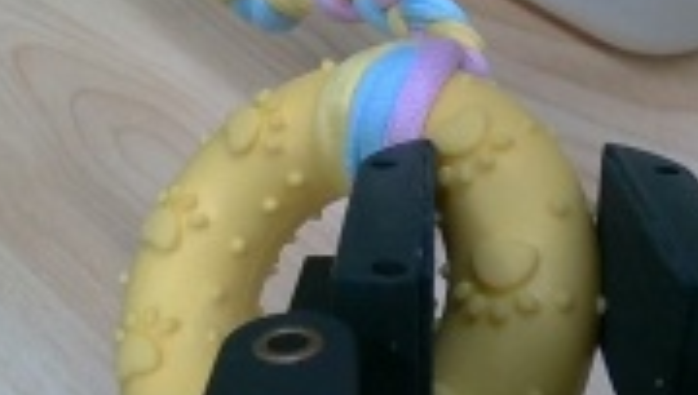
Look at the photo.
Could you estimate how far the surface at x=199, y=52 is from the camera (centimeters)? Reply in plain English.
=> It's about 27.9 centimeters away.
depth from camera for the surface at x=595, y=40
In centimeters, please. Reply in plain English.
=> The camera is 26.0 centimeters from the surface at x=595, y=40.
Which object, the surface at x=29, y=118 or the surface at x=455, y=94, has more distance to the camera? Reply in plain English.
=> The surface at x=29, y=118 is deeper.
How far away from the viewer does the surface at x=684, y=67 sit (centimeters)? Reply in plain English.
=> Looks like 25.1 centimeters.
